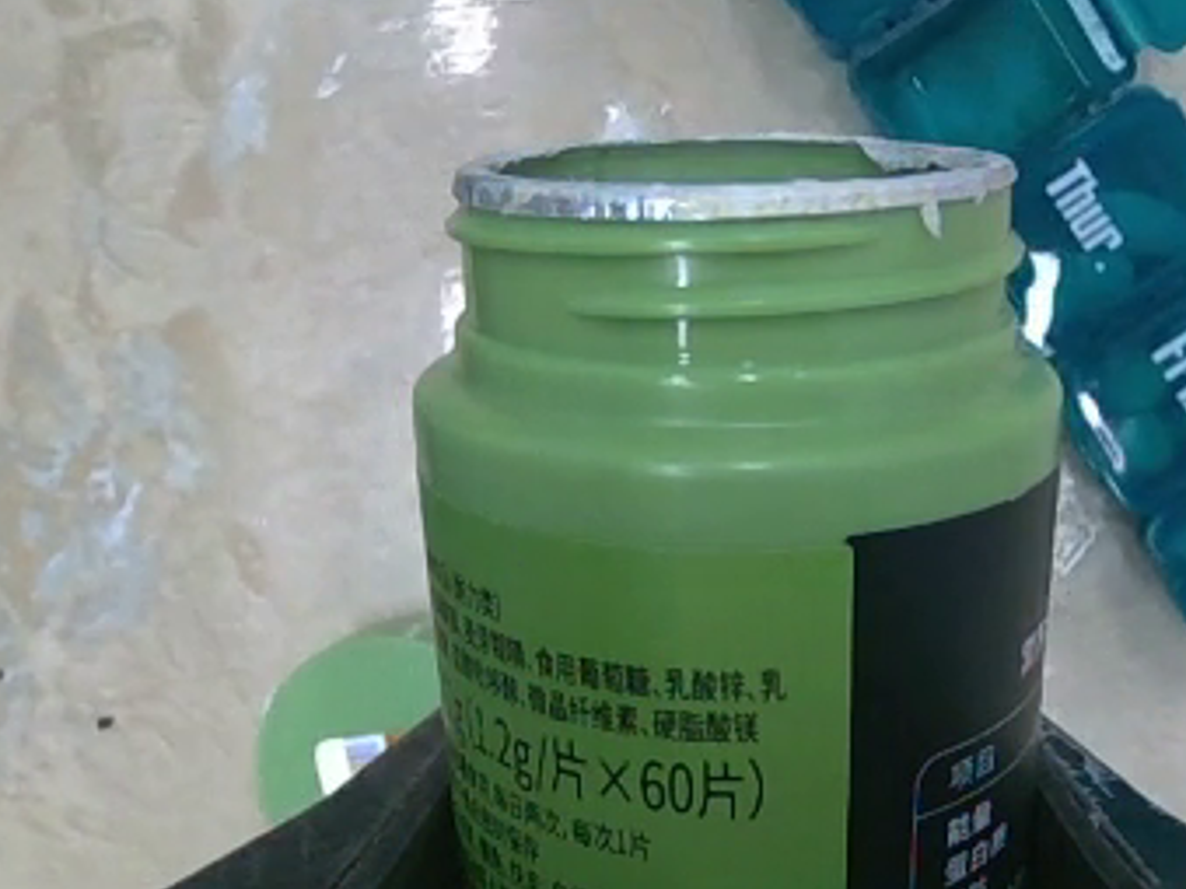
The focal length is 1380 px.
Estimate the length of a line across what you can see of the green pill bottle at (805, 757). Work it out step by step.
True span ≈ 4.4 cm
Edges: (456, 757), (1033, 757)
Span in pixels = 1033 - 456 = 577 px
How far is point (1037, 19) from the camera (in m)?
0.212
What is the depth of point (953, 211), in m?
0.088
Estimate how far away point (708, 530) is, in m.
0.085
